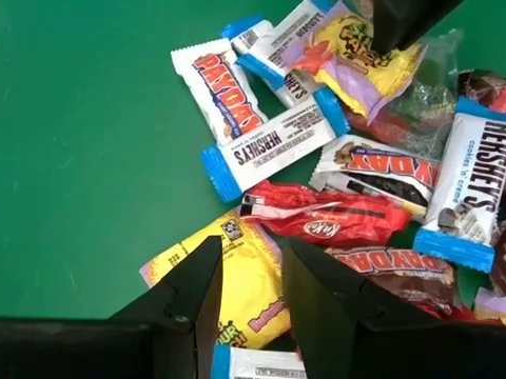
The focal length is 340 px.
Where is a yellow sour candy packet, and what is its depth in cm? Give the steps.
Position in the image: (368, 77)
Edge pixels: (310, 38), (405, 88)
Span in the image = √((405 - 310)² + (88 - 38)²) = 107 px
True span ≈ 6.4 cm
Distance from the camera = focal length · true span / span in the image = 340 · 6.4 / 107 = 20.3 cm
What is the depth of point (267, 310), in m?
0.184
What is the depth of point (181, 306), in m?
0.062
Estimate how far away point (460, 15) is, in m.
0.236
